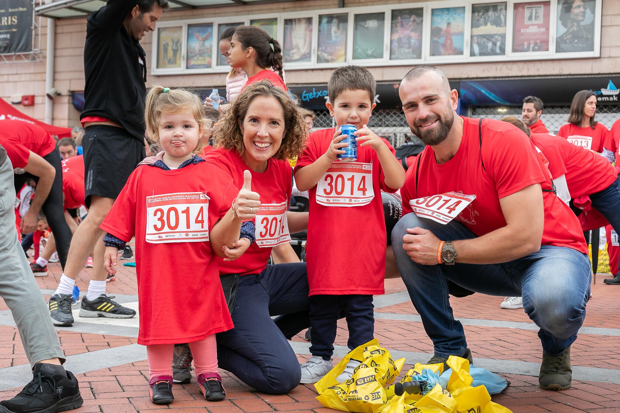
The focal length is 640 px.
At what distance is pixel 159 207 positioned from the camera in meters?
2.79

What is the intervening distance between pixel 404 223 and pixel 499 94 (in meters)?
10.5

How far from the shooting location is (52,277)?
7199 millimetres

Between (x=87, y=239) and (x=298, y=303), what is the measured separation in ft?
6.01

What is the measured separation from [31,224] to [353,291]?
9.99 feet

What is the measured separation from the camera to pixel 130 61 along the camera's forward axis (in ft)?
15.3

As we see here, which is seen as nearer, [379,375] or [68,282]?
[379,375]

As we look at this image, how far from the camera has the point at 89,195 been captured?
4.48 meters

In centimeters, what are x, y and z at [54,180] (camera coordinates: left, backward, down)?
(211, -526, -21)

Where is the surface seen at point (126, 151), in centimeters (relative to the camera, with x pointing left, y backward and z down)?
(132, -459, -40)

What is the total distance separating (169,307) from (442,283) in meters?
1.32

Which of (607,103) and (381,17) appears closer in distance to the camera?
(607,103)

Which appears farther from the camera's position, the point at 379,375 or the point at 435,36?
the point at 435,36

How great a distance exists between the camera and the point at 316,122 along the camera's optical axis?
14719 millimetres

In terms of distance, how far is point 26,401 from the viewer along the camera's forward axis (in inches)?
95.7

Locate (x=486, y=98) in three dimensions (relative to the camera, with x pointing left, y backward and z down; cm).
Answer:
(-360, -1304, -221)

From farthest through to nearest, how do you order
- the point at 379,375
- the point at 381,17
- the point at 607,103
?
the point at 381,17
the point at 607,103
the point at 379,375

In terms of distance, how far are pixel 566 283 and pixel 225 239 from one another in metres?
1.48

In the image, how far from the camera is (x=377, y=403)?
2582mm

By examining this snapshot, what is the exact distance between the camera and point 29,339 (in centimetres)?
253

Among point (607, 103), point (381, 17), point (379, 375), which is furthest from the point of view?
point (381, 17)

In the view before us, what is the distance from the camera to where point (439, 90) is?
3.01 meters

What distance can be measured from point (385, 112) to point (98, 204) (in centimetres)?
1024
